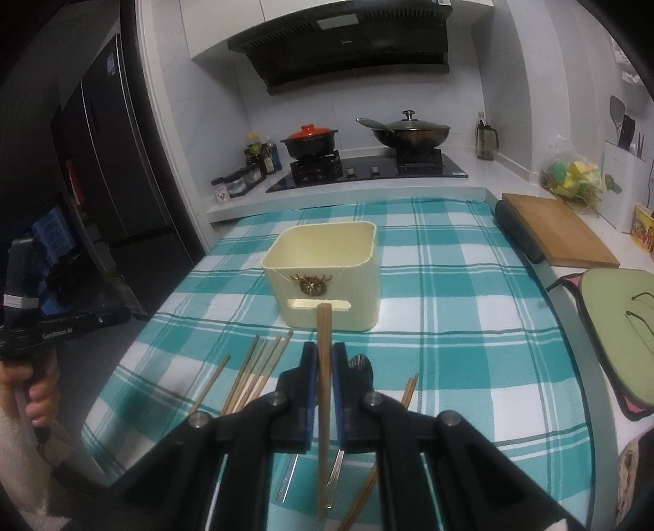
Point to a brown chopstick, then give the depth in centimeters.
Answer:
[324, 323], 12.8 centimeters

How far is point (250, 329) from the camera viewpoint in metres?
0.43

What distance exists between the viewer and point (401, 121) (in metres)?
0.80

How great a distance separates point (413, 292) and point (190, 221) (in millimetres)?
863

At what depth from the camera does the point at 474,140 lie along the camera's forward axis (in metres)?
0.95

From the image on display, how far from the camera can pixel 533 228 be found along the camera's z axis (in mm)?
361

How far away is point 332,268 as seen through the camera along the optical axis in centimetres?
31.4

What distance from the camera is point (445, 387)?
0.27m

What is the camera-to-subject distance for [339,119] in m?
1.08

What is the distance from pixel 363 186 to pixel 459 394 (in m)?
0.67

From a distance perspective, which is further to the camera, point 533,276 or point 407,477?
point 533,276

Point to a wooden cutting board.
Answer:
[559,233]

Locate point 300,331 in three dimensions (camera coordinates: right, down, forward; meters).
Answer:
(-0.036, 0.079, 0.406)

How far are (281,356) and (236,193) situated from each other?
33.14 inches

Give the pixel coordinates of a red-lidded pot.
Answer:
(310, 139)

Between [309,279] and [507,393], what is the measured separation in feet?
1.01

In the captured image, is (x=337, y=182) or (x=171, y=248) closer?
(x=337, y=182)

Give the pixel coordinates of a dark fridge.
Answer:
[115, 163]

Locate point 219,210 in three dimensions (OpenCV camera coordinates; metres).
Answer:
(-0.406, -0.283, 0.903)

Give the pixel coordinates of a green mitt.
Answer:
[621, 326]

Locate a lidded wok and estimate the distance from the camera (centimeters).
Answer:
(408, 130), 71.6 centimeters

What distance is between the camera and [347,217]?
2.346 ft

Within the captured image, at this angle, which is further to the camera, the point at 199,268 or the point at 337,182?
the point at 337,182
